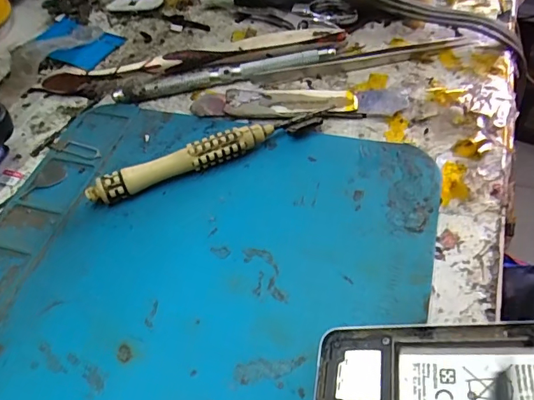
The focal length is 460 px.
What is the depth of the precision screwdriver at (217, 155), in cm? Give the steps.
Edge pixels: (87, 197), (320, 110)
Actual span across the view: about 12.3 cm
Apparent span = sqrt((320 - 87)^2 + (197 - 110)^2) = 249 px
Distance = focal length * actual span / apparent span = 460 * 12.3 / 249 = 22.7 cm
